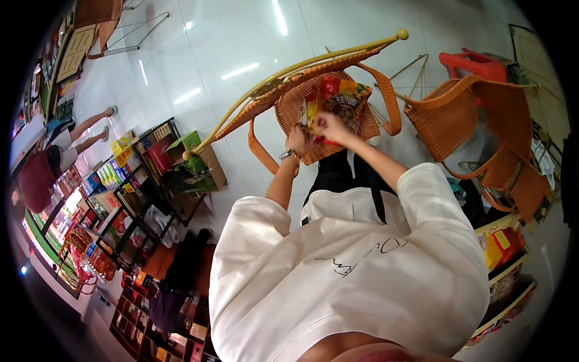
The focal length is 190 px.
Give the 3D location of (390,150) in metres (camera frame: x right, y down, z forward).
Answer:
(0.723, -0.231, 1.233)

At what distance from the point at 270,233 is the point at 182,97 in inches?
59.04

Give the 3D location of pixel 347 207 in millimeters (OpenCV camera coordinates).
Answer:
(160, 78, 536)

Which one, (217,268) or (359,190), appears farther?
(359,190)

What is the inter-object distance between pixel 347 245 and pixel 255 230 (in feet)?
0.545

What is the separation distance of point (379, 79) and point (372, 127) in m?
0.333

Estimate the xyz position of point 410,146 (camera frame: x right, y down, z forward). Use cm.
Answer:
(90.2, -27.3, 120.6)

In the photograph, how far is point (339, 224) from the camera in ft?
1.445

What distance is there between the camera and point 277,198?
41.9 cm

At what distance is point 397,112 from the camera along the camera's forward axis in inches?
20.56

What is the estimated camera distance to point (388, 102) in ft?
1.645

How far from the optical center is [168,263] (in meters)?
2.008

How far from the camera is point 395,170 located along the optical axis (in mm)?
404

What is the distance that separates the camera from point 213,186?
1398 millimetres

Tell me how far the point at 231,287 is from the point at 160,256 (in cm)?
277.8

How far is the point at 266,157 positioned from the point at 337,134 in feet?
1.008

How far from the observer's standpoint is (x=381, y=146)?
1222 millimetres

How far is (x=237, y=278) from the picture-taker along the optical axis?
0.768 ft

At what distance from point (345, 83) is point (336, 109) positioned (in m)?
0.118
